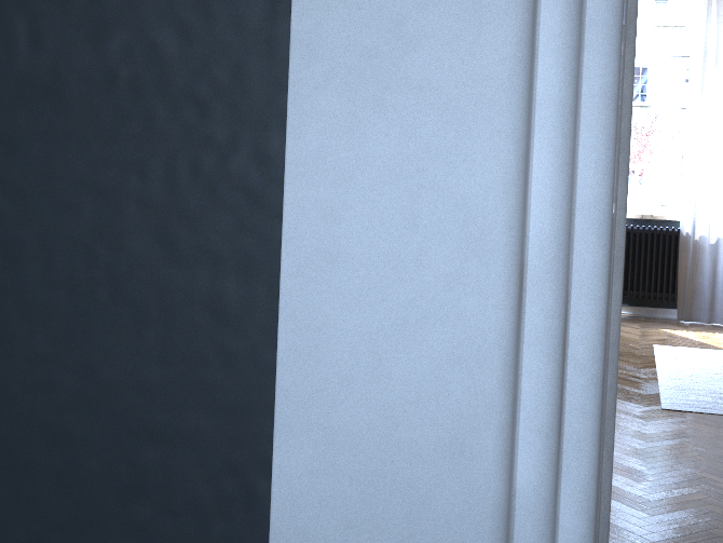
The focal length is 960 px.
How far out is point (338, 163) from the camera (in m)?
0.31

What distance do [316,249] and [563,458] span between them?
11 centimetres

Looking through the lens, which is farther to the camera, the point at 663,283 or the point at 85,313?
the point at 663,283

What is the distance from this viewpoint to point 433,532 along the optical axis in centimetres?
31

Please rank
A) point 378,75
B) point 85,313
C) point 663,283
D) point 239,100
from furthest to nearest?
point 663,283
point 85,313
point 239,100
point 378,75

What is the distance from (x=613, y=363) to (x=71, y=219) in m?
0.99

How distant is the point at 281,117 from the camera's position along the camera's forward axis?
13.6 inches

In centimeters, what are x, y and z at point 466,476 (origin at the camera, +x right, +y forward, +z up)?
(3, 30, -6)

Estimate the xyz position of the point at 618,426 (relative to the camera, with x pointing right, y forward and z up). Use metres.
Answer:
(1.05, 3.86, -0.63)

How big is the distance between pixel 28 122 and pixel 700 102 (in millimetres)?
7524

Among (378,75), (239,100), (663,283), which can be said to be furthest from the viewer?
(663,283)

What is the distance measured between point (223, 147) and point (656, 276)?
770cm

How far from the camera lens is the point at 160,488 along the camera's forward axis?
37 centimetres

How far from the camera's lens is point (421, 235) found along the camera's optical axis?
0.30 m

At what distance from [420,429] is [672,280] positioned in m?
7.73

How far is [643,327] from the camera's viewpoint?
7005 millimetres

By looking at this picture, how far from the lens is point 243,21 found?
13.6 inches

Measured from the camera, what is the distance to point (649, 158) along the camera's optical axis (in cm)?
780

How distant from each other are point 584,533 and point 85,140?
0.23m

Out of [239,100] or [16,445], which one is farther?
[16,445]

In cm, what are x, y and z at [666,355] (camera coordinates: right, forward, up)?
(185, 571, -51)

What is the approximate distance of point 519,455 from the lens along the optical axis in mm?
312

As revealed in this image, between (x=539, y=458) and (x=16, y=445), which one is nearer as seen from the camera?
(x=539, y=458)
